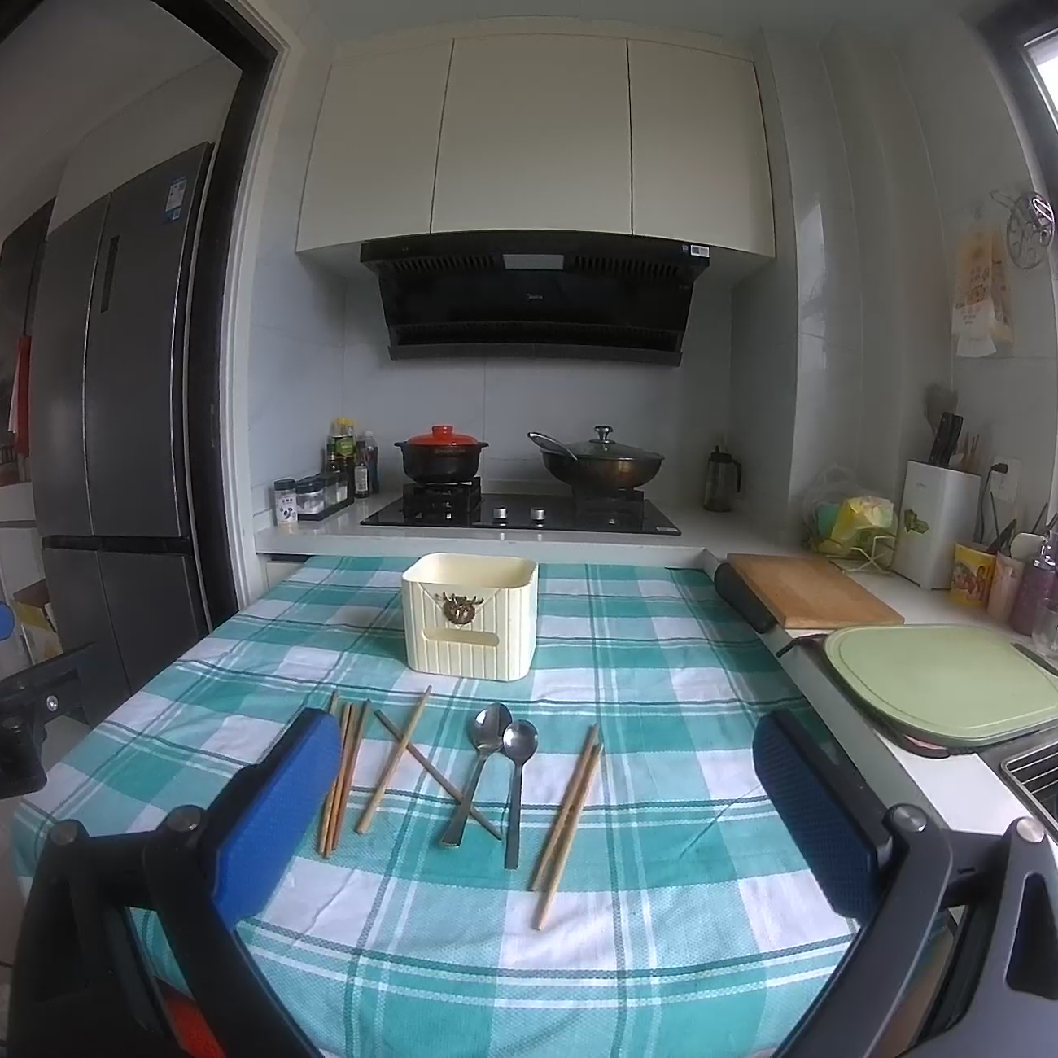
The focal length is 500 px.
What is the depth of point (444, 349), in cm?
140.5
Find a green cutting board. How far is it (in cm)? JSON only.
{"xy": [953, 684], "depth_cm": 43.6}
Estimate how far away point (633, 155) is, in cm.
94.9
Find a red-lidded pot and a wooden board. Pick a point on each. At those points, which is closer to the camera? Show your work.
Red-lidded pot: pixel (438, 456), depth: about 123.5 cm
Wooden board: pixel (804, 589), depth: about 73.3 cm
Comparison: 73.3 < 123.5
Closer: wooden board
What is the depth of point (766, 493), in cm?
121.2
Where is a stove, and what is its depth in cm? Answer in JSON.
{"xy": [461, 504], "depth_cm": 127.3}
